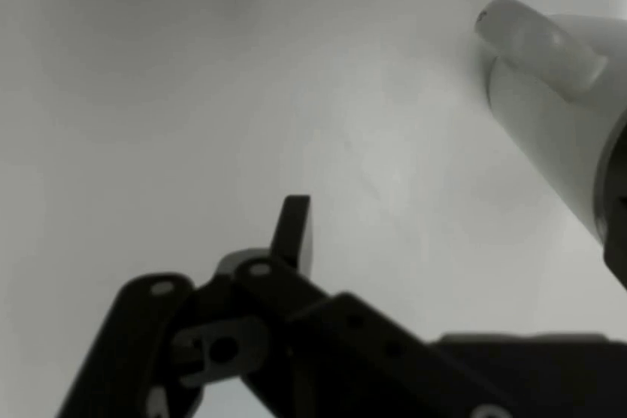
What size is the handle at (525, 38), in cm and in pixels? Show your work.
Actual size ≈ 4.3 cm
Opposite edges: (481, 11), (594, 82)
Apparent size = √((594 − 481)² + (82 − 11)²) = 133 px
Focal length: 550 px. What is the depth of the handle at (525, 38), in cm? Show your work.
Depth = focal length × actual size / apparent size = 550 × 4.3 / 133 = 17.8 cm
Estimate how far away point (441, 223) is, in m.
0.307
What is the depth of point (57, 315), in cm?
30.3
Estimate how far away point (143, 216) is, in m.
0.287
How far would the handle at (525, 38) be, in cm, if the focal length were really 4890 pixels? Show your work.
Depth = focal length × actual size / apparent size = 4890 × 4.3 / 133 = 158.1 cm
